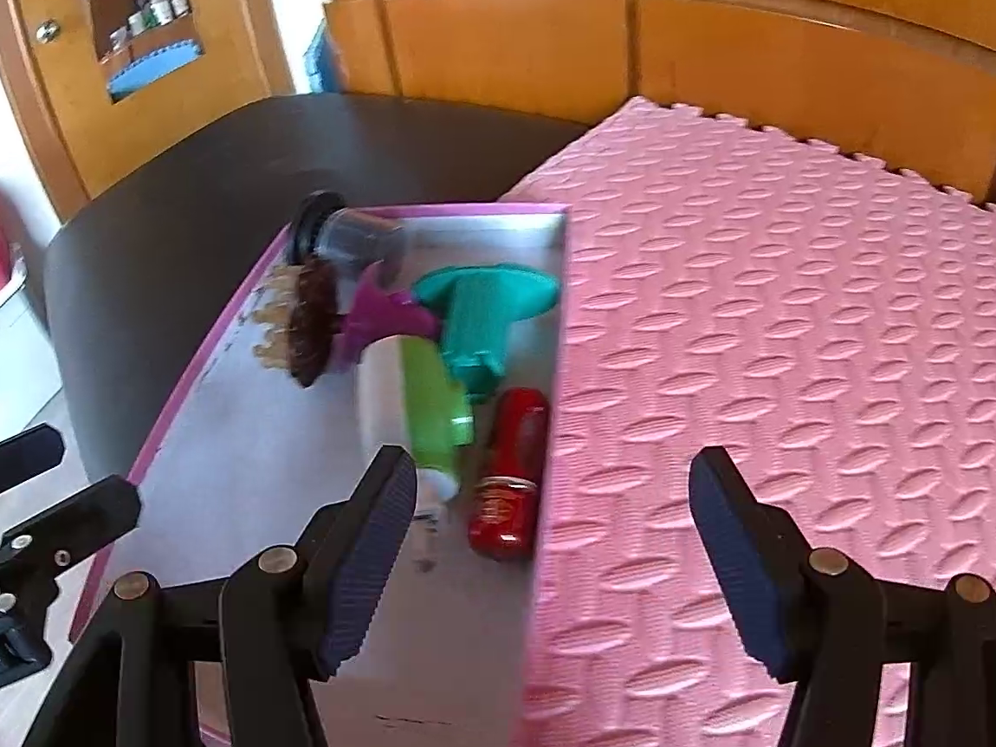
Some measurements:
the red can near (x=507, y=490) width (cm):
2.2
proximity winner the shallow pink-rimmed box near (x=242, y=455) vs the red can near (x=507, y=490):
red can
